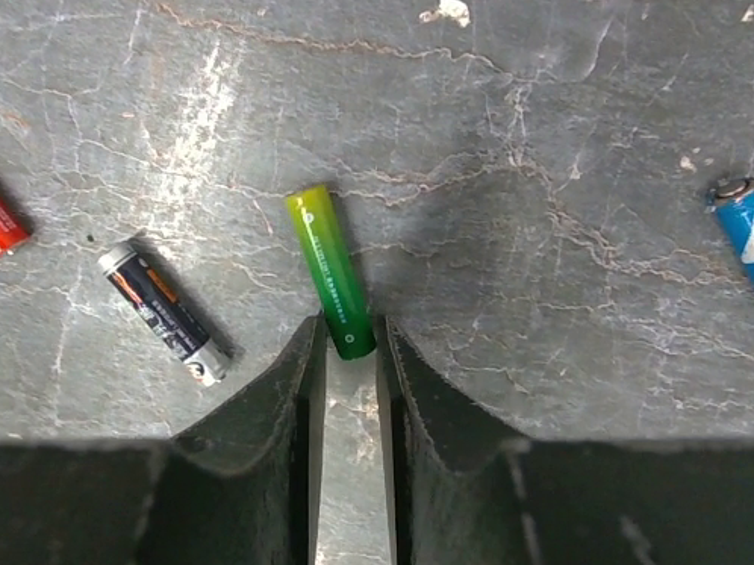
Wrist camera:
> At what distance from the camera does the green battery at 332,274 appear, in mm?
Approx. 143mm
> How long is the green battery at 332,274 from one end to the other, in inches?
Approx. 1.7in
